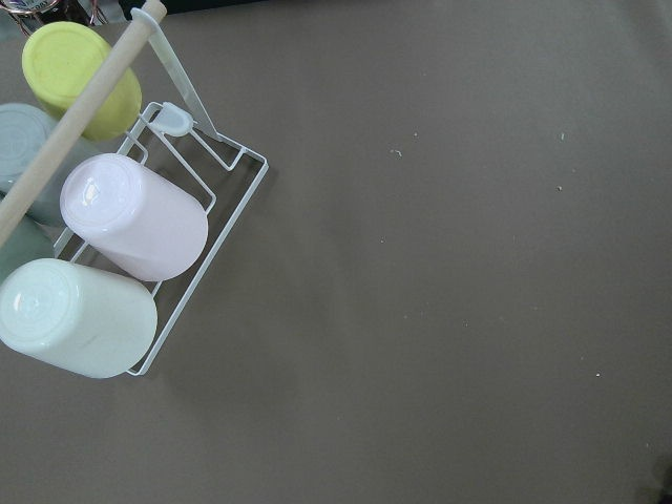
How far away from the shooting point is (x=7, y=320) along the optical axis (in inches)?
11.06

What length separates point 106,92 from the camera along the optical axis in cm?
31.1

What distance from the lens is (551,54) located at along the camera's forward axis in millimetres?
506

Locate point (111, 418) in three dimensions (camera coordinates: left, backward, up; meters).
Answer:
(0.195, -0.422, -0.142)

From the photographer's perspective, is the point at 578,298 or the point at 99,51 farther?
the point at 578,298

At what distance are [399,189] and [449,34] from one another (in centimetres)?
18.2

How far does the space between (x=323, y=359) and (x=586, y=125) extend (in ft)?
1.140

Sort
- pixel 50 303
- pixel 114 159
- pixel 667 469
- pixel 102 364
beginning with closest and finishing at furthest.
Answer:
pixel 50 303
pixel 114 159
pixel 102 364
pixel 667 469

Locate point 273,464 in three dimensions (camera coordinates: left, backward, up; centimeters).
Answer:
(5.4, -41.5, -17.8)

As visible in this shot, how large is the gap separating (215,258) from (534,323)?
0.299 metres

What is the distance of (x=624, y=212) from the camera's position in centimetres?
46.8

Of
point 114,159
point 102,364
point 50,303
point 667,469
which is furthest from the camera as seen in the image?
point 667,469

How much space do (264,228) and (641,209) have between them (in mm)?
362

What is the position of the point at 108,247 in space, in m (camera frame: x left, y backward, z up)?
(0.146, -0.312, 0.005)

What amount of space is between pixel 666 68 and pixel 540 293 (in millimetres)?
282

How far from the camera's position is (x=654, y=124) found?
489 millimetres

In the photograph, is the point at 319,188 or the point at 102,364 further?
the point at 319,188

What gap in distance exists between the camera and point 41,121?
315 millimetres

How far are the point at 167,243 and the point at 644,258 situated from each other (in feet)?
1.390

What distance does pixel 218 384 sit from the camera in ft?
1.410

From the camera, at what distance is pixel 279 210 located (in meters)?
0.466

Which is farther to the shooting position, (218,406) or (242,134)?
(242,134)

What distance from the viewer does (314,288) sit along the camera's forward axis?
0.450 metres
